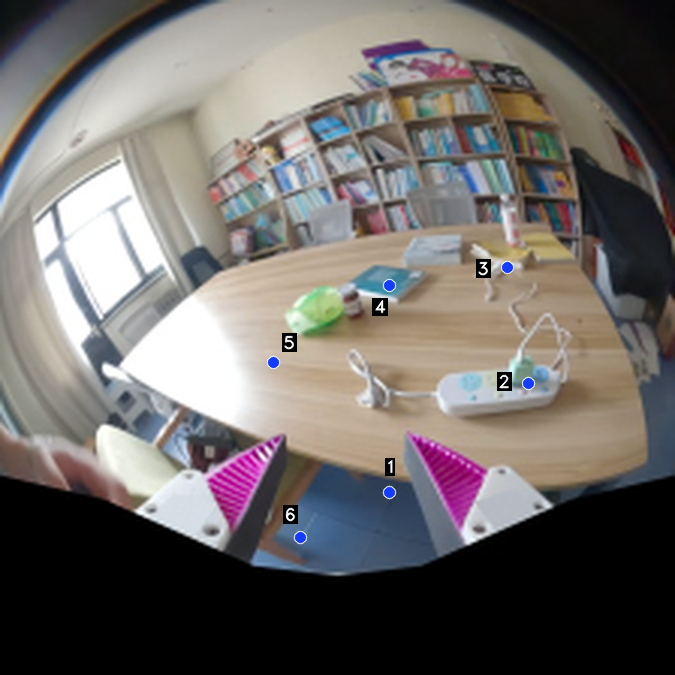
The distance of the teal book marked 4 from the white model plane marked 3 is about 40.8 cm.
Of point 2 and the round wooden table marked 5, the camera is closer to point 2.
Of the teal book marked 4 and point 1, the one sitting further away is point 1.
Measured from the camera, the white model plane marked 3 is 70.8 cm away.
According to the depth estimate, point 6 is 99.1 cm from the camera.
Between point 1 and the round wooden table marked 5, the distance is 86.0 cm.
